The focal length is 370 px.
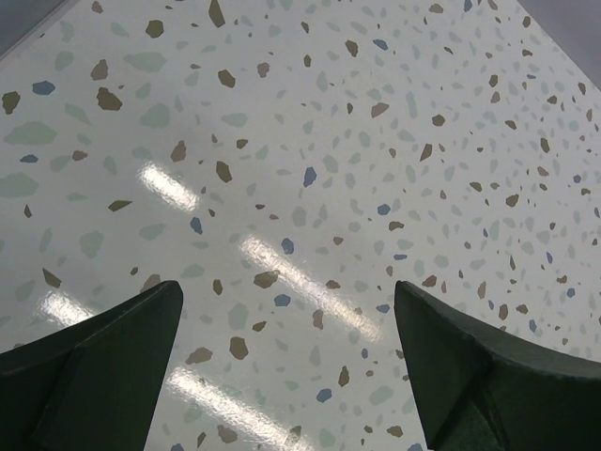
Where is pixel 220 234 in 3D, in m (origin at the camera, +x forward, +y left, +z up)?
(0.332, 0.078, -0.005)

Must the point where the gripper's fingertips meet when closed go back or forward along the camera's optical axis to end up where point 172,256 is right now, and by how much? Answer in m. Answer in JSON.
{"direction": "forward", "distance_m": 0.169}

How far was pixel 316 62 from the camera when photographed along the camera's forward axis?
0.384m

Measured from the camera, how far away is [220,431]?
314mm

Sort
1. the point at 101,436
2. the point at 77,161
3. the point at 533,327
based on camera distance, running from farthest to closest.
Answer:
the point at 533,327 > the point at 77,161 > the point at 101,436

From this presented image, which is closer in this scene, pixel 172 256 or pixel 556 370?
pixel 556 370

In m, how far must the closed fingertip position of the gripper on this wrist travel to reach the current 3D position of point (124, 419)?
0.070

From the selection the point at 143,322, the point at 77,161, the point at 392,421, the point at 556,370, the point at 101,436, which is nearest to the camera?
the point at 556,370

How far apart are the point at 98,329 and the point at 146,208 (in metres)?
0.240

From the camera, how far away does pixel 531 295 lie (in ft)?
1.472

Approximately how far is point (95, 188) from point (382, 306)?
11.40 inches

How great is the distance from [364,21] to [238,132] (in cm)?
20.3

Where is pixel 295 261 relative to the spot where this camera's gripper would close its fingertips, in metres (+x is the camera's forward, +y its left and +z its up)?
(0.205, 0.003, -0.008)

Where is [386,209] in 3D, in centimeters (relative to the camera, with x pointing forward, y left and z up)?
(39.3, -8.6, 2.0)

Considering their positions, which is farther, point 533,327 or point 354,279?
point 533,327

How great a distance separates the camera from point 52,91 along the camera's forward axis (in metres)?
0.300

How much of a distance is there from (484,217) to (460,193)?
43 millimetres

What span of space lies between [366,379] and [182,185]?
25.7cm

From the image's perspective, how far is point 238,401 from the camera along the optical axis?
322 millimetres

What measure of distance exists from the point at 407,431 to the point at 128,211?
13.56 inches

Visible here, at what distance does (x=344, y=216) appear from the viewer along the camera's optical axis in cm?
37.5

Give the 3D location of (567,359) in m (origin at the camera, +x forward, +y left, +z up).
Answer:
(0.072, -0.052, -0.026)

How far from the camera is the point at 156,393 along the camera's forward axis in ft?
0.401

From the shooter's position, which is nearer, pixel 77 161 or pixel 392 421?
pixel 77 161

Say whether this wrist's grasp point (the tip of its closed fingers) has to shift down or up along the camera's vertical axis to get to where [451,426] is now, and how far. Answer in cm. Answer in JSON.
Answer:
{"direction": "down", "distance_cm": 2.6}

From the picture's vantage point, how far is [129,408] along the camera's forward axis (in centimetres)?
10.3

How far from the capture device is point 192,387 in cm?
31.0
